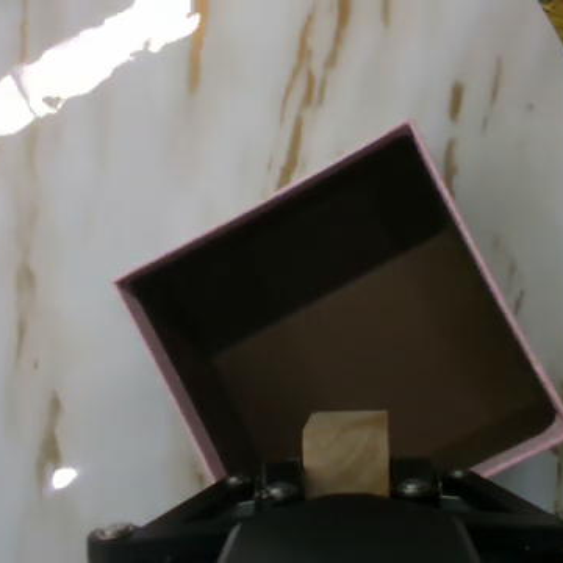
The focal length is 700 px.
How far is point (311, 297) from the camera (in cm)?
36.1
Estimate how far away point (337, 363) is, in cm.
36.0
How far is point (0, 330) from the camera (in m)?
0.374
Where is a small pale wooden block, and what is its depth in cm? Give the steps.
Pixel: (346, 437)
Edges: (304, 455), (388, 452)
Size in pixels = √((388 - 304)² + (455 - 452)²) = 84 px
Real size ≈ 1.7 cm
Depth = focal length · real size / size in pixels = 700 · 1.7 / 84 = 14.2 cm
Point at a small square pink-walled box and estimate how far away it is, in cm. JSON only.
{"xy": [326, 307], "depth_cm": 36.0}
